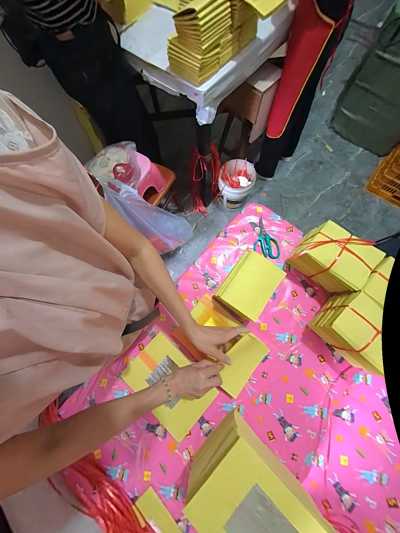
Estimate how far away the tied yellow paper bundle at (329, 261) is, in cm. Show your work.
Opposite edges: (304, 235), (367, 280)
True size: about 22.3 cm
Apparent size = sqrt((367 - 304)^2 + (280 - 235)^2) = 77 px
Focal length: about 190 px
Distance = focal length * true size / apparent size = 190 * 22.3 / 77 = 55.0 cm
